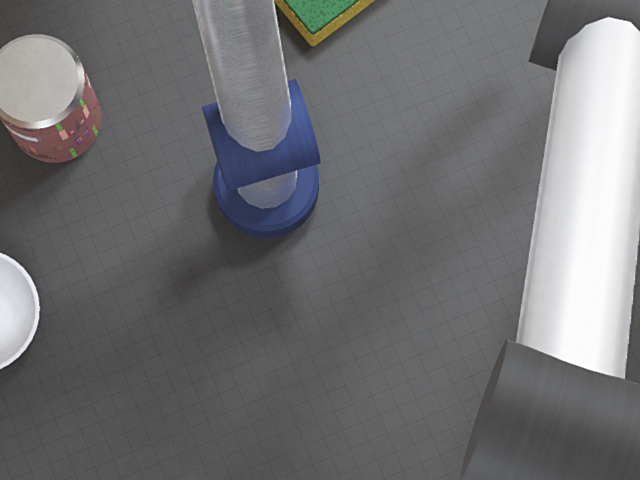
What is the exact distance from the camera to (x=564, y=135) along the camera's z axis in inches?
37.39

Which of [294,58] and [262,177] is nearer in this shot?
[262,177]

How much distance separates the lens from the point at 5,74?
1239mm

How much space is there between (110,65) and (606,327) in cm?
61.6

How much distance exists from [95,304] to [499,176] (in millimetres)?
341

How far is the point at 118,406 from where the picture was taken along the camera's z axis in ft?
4.260

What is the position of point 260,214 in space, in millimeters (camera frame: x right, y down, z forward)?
(-47, -20, 1295)

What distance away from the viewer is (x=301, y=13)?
4.356ft

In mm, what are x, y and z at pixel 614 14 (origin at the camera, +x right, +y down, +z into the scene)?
(177, -136, 993)

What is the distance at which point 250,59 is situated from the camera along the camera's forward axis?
1041 mm

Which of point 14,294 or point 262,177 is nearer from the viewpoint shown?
point 262,177

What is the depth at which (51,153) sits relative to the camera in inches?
51.39

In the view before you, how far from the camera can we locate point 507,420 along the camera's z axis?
0.819 meters

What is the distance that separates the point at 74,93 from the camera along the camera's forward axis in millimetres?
1236

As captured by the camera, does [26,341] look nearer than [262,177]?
No

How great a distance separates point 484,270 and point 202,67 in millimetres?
284

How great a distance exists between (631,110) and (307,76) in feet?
1.461
